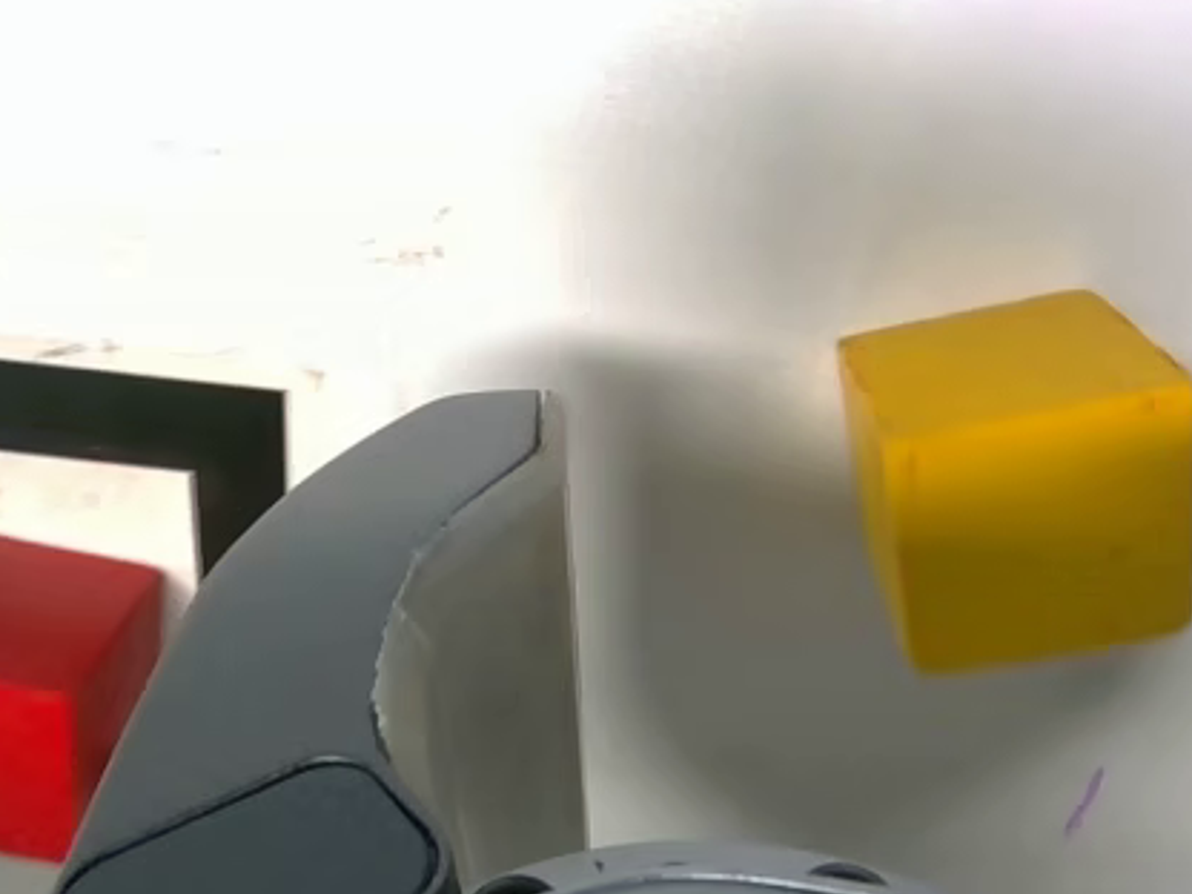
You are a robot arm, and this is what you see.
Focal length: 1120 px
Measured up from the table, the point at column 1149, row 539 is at 40 mm.
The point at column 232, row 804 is 123 mm above the table.
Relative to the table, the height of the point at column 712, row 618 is 0 mm.
